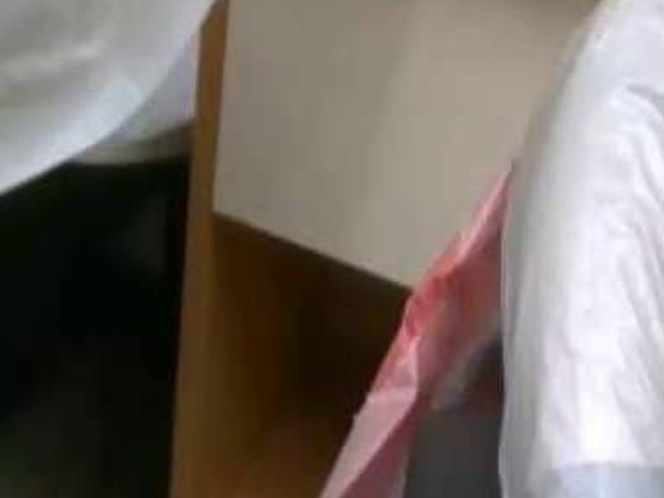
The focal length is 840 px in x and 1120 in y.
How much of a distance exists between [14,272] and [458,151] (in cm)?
25.7

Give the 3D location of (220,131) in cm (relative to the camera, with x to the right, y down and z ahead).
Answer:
(-5.8, -4.7, 47.7)

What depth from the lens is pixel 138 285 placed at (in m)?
0.900

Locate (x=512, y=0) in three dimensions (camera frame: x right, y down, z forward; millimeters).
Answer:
(87, -89, 405)

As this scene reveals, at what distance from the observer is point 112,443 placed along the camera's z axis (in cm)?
76.4

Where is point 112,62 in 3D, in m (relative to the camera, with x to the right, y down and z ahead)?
(-0.078, -0.050, 0.332)

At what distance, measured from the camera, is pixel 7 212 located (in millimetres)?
481

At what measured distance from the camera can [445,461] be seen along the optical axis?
12.2cm

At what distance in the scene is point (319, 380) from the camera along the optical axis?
31.18 inches

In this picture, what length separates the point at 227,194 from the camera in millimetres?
489

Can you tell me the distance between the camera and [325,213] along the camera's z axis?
1.552 ft

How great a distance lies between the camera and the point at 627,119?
117 millimetres

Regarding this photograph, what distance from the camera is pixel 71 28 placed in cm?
31.6
